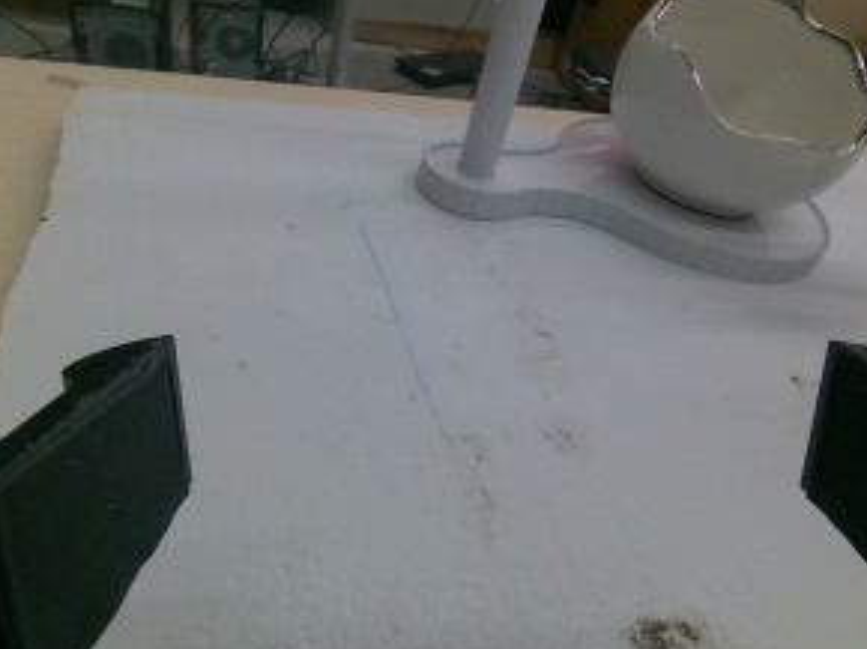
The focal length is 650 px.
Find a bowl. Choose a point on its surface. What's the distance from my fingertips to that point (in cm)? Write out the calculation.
Where the fingertips would meet: at (486, 371), depth ≈ 11.4 cm
Bowl: at (745, 97), depth ≈ 39.4 cm
Forward = object depth − fingertip depth = 39.4 − 11.4 = 28.0 cm
Right of the fingertips ≈ 18.3 cm
Down from the fingertips ≈ -14.9 cm
Distance = √(forward² + right² + down²) = √(28.0² + 18.3² + (-14.9)²) = 36.6 cm
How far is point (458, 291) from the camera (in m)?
0.280
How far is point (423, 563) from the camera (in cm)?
18.0
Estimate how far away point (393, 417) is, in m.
0.218
